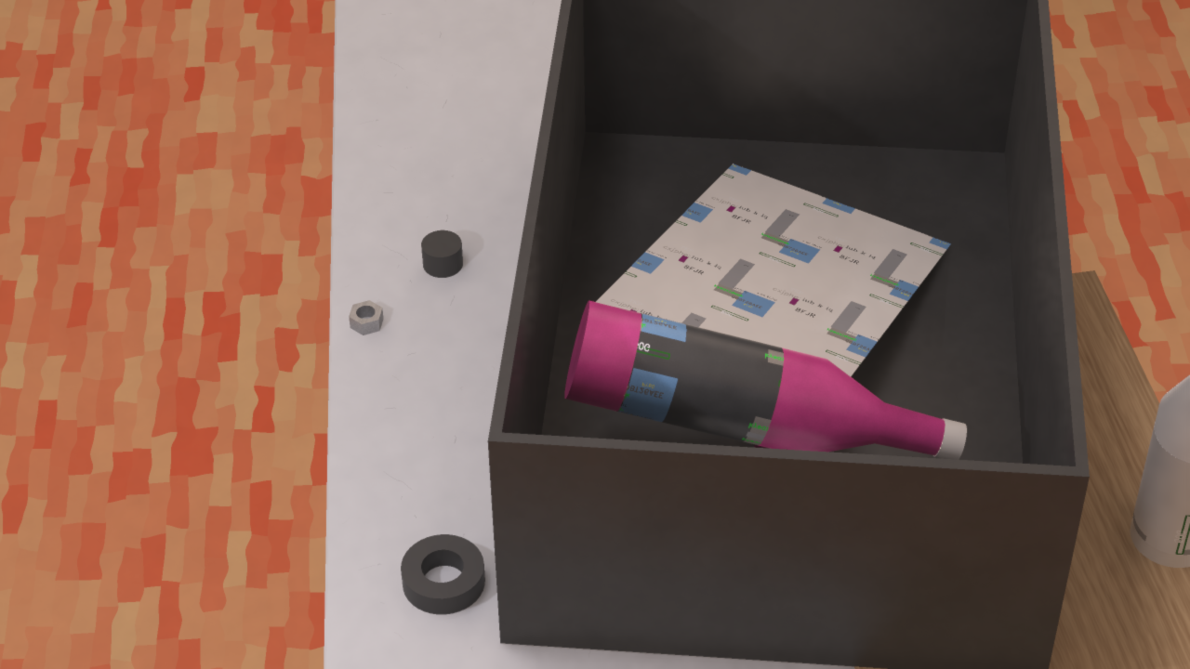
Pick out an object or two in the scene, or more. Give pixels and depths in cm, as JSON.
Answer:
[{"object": "nut", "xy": [364, 312], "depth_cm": 194.1}]

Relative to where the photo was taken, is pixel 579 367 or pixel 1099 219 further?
pixel 1099 219

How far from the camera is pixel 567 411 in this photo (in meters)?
1.859

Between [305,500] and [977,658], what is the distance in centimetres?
133.2

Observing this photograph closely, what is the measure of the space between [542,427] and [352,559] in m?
0.196

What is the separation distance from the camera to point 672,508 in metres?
1.572

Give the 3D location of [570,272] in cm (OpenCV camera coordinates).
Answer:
(-2.1, -5.3, 197.6)

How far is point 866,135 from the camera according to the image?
6.839 feet

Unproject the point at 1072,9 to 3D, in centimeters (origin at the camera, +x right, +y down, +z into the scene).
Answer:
(73.5, -50.0, 353.0)

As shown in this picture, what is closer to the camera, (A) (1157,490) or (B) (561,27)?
(A) (1157,490)

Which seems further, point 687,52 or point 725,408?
point 687,52

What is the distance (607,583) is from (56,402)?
149.5 centimetres

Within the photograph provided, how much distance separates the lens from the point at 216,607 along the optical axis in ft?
8.887

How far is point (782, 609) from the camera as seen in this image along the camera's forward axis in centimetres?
163.7

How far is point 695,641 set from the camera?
65.83 inches

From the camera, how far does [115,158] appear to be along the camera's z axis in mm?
3297

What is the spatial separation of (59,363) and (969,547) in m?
1.724

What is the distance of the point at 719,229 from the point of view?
1.963 meters
